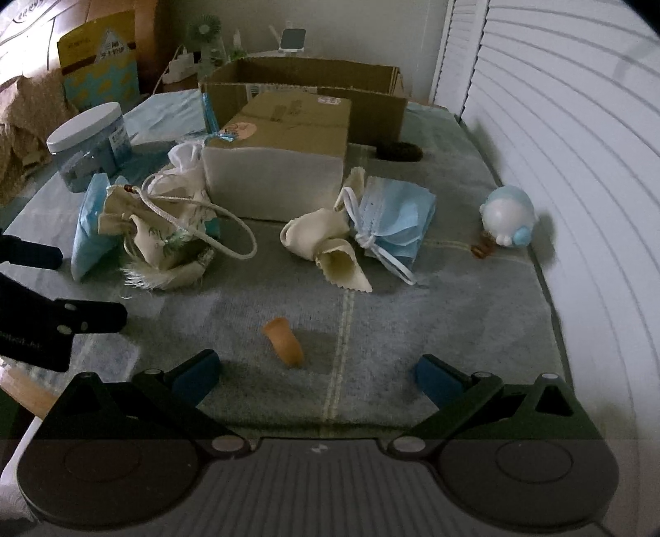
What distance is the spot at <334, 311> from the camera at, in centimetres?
17.5 centimeters
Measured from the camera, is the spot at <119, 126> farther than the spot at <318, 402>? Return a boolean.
true
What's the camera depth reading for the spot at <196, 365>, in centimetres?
11.3 centimeters
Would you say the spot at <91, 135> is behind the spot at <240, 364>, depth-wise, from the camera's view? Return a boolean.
true
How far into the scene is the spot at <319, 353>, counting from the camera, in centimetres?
15.8 centimeters
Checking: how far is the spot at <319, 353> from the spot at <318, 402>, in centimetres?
2.7 centimeters
